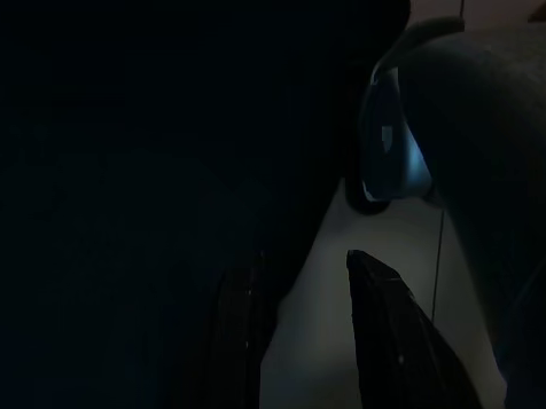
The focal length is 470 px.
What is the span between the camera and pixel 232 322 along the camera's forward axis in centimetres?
8.0

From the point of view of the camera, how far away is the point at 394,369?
7.3 cm

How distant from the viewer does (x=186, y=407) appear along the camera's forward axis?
0.068m

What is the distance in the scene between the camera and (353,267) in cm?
10.3

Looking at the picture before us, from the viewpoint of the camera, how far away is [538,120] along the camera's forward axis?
118mm

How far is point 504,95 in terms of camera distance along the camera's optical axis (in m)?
0.132

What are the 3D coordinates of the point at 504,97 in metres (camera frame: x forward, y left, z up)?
(0.132, -0.065, 0.030)

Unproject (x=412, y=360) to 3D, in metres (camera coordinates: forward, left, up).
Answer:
(0.073, -0.022, -0.025)

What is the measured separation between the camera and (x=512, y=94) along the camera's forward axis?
13.0 cm

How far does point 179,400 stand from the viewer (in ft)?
0.227

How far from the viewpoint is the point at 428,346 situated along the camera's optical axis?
7.5cm
